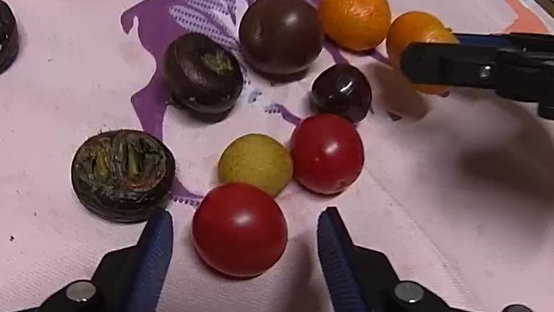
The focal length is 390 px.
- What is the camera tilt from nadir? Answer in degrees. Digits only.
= 36
